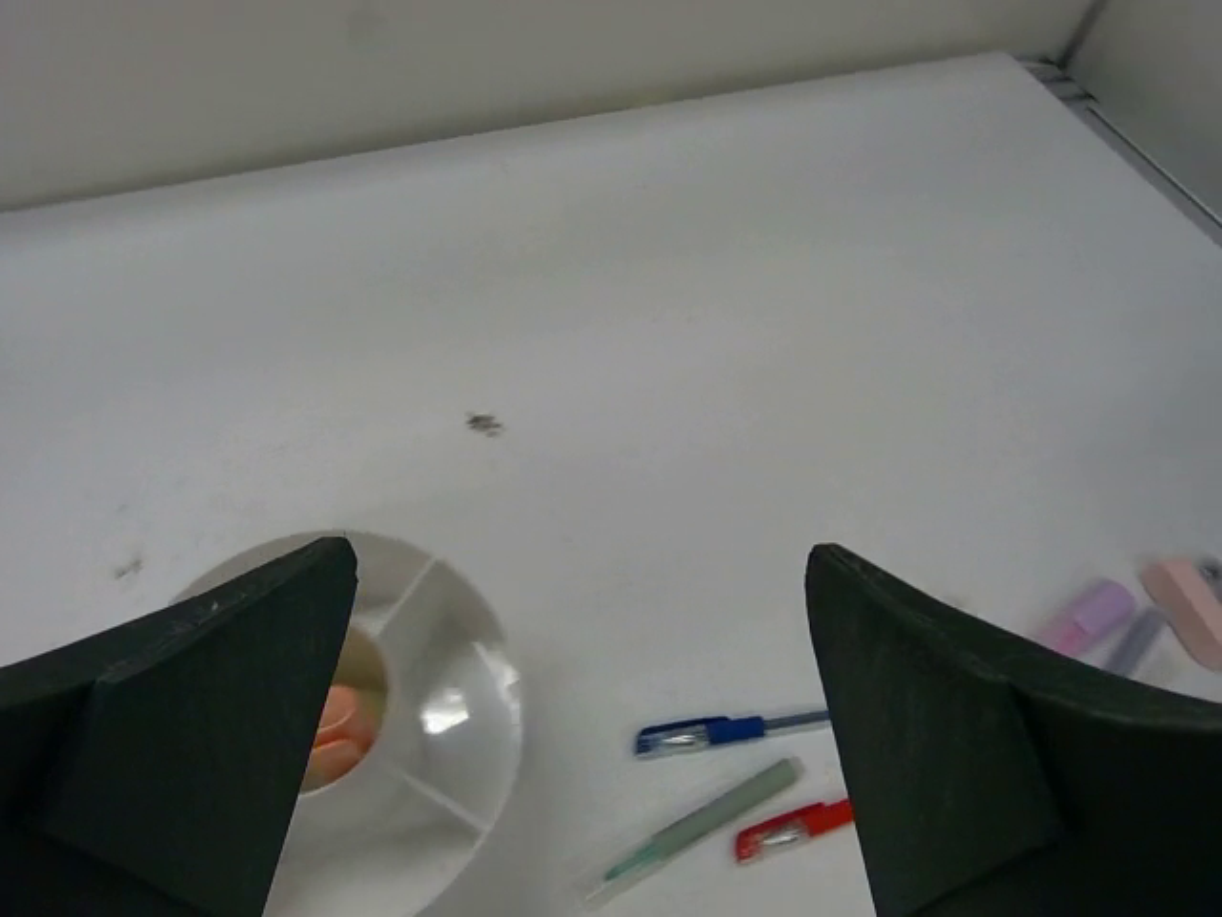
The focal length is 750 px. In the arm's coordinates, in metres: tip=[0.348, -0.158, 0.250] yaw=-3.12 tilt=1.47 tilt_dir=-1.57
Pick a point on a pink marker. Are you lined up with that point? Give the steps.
Pink marker: at (1104, 606)
Where the gripper would land if it went straight down: (534, 784)
Error right in the image ≈ 0.304 m
Error up in the image ≈ 0.091 m
Image right, in the arm's axes = (cos(yaw), sin(yaw)) = (cos(-3.12), sin(-3.12)) = (-1.000, -0.022)
Image up, in the arm's axes = (-sin(yaw), cos(yaw)) = (0.022, -1.000)
Move = error right × image right + error up × image up = 0.304 × (-1.000, -0.022) + 0.091 × (0.022, -1.000) = (-0.302, -0.098) m
Target = tip + move = (0.348, -0.158) + (-0.302, -0.098) = (0.046, -0.256) m
Length of the move = √((-0.302)² + (-0.098)²) = 0.318 m
Lined up (within 0.02 m)? 0.318 ≥ 0.02, so no
